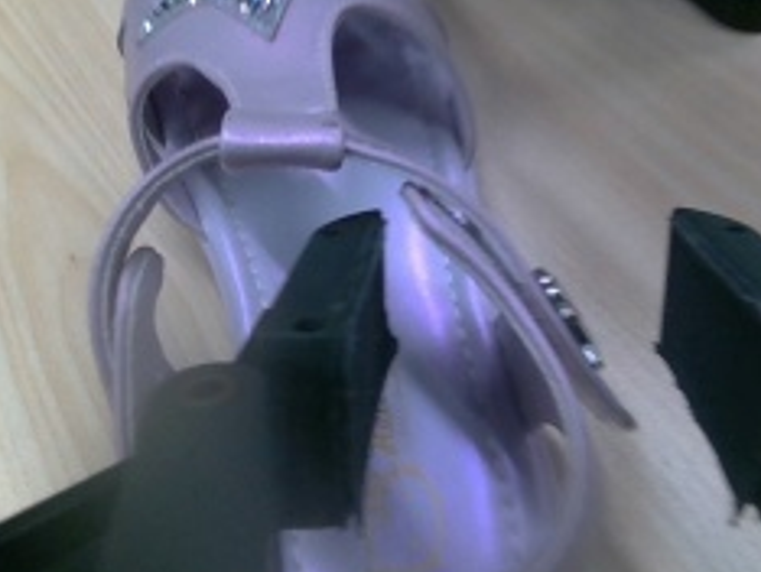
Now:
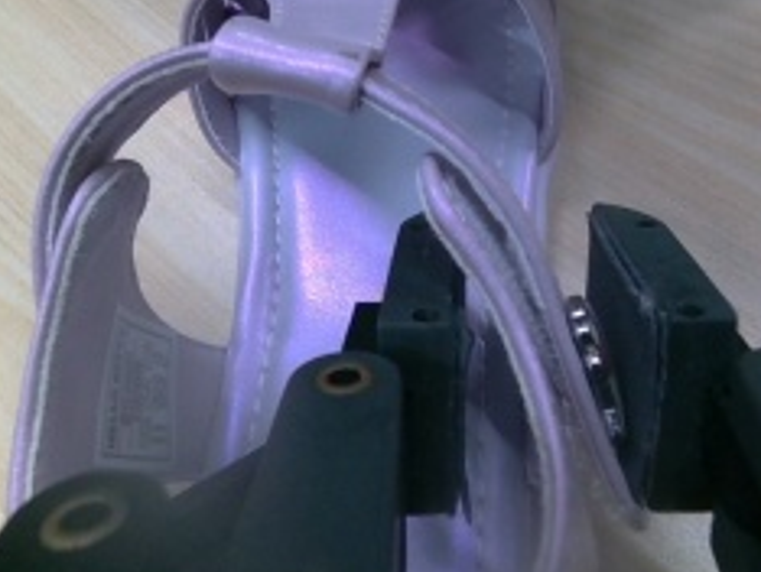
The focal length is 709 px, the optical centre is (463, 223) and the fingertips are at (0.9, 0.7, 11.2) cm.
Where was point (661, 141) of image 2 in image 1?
[630, 154]
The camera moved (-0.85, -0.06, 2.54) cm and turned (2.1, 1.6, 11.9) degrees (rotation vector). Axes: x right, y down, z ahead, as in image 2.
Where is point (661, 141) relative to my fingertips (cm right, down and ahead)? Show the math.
In image 1: (630, 154)
Lens distortion: small
With the camera's turn undone = (630, 154) rotated by (-2.1, -1.6, -11.9) degrees = (594, 150)
Shift in x = 594 − 661 = -67 px
Pixels from centre = 594 − 463 = 131 px
Depth = (focal length × move right − pixels from centre × move ahead) ÷ shift = (709 × (-0.85) − 131 × 2.54) ÷ (-67) = (-602.65 − 332.74) ÷ (-67) = -935.39 ÷ (-67) = 14.0 cm
Right of the camera = (x − centre x) × depth ÷ focal length = (661 − 463) × 14.0 ÷ 709 = 3.9 cm
Down from the camera = (y − centre y) × depth ÷ focal length = (141 − 223) × 14.0 ÷ 709 = -1.6 cm
Offset = (right, down, depth) − fingertips = (3.9, -1.6, 14.0) − (0.9, 0.7, 11.2) = (3.0, -2.3, 2.8) cm
Is that point where the fingertips would close? no
